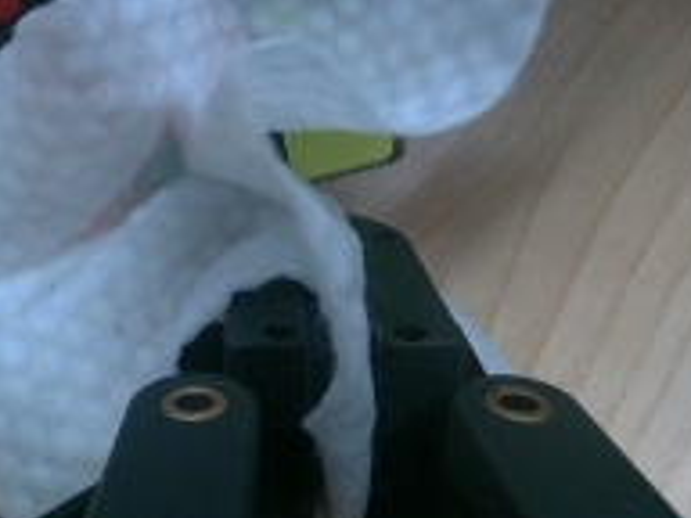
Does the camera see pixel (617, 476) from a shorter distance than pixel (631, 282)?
yes
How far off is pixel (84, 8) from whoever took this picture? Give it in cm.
roughly 7.3 centimetres
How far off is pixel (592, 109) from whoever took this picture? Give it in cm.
roughly 16.2 centimetres
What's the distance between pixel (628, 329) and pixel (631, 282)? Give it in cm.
roughly 0.9 centimetres
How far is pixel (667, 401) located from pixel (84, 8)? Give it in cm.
roughly 10.6 centimetres
